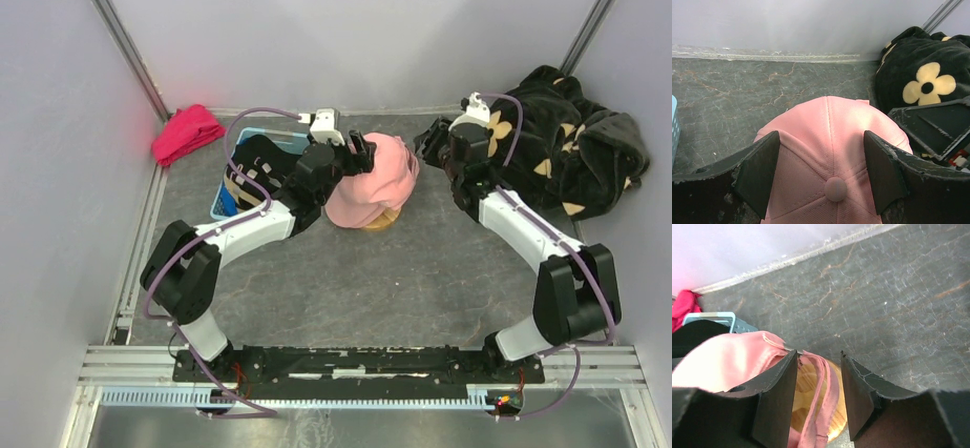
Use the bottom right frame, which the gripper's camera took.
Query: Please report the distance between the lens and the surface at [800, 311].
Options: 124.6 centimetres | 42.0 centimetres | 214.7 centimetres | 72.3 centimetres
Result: 42.0 centimetres
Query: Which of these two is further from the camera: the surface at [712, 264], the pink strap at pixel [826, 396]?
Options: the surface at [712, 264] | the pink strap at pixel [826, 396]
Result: the surface at [712, 264]
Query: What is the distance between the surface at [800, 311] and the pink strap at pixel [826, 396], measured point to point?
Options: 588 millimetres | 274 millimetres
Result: 274 millimetres
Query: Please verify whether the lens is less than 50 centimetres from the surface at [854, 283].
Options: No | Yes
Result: Yes
